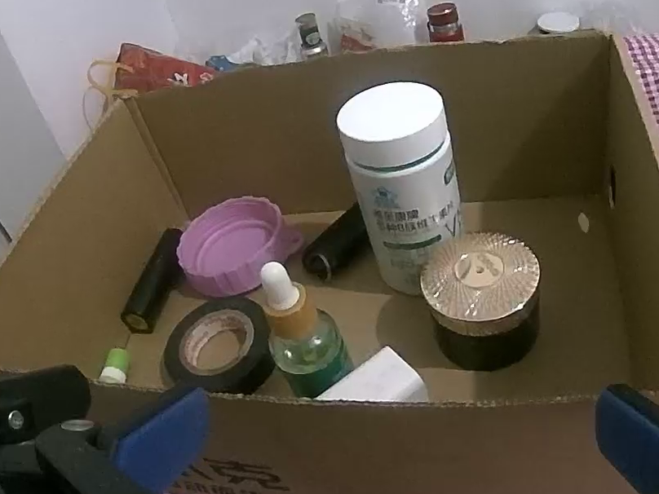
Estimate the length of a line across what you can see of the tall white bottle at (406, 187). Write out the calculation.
Physical size ≈ 5.2 cm
Edge pixels: (357, 200), (457, 175)
Size in pixels = √((457 - 357)² + (200 - 175)²) = 103 px
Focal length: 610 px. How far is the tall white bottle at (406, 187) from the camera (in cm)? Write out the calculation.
Depth = focal length · physical size / size in pixels = 610 · 5.2 / 103 = 30.8 cm
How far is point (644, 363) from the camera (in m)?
0.25
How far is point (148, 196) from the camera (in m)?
0.40
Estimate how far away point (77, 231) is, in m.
0.33
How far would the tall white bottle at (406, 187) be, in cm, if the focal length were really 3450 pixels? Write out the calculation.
Depth = focal length · physical size / size in pixels = 3450 · 5.2 / 103 = 174.2 cm
